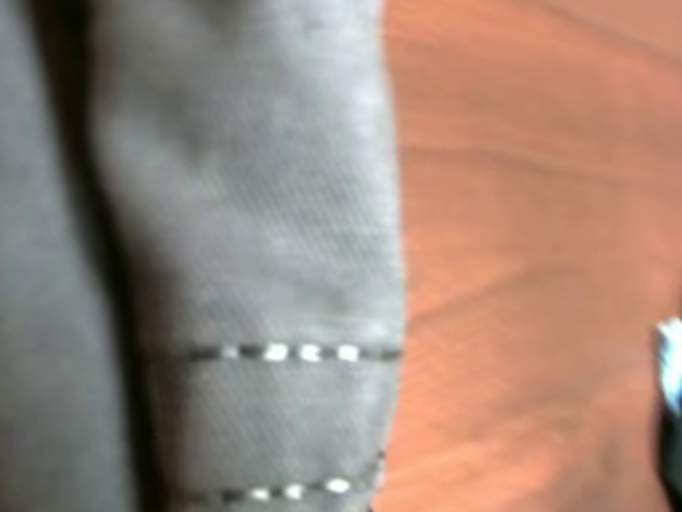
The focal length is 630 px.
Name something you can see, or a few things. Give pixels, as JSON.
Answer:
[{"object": "grey cloth", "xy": [232, 205]}]

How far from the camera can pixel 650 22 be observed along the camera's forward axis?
0.700 metres

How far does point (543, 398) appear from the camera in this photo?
52.3 centimetres

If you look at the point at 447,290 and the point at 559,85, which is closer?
the point at 447,290

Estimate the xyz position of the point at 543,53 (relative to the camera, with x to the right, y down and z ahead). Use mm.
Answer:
(189, -191, 616)

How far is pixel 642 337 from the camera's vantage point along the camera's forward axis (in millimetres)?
662

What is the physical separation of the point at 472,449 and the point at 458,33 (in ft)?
1.067

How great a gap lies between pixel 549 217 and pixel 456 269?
0.149m

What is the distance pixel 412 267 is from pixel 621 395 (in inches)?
11.78

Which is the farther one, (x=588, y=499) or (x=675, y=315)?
(x=675, y=315)

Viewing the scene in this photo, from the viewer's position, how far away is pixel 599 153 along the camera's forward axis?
2.169ft

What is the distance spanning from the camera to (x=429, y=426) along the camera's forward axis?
425 millimetres

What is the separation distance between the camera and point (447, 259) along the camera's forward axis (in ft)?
1.526

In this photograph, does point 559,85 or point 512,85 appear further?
point 559,85

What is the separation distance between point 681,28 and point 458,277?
469mm

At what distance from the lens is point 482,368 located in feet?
1.554

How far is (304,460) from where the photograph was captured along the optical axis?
0.234ft

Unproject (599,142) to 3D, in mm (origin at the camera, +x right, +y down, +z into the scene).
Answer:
(259, -115, 665)
